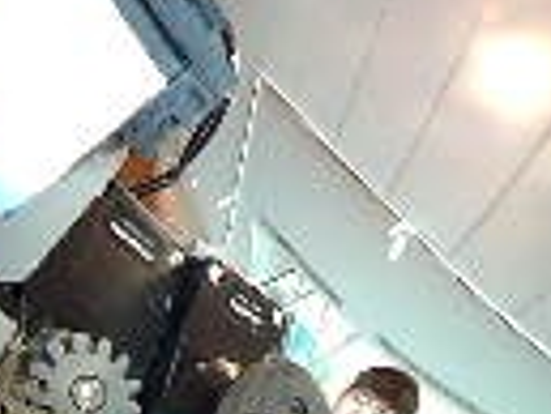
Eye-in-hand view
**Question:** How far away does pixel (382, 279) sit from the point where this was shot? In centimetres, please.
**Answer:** around 256.0 centimetres

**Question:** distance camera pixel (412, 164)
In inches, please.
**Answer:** around 77.1 inches

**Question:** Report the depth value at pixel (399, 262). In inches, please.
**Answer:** around 92.4 inches

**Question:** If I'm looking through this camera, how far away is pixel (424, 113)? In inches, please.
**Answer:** around 68.4 inches

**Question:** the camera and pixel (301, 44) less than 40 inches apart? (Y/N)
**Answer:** N

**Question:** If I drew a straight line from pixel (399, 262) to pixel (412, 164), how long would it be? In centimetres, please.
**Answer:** around 75.5 centimetres

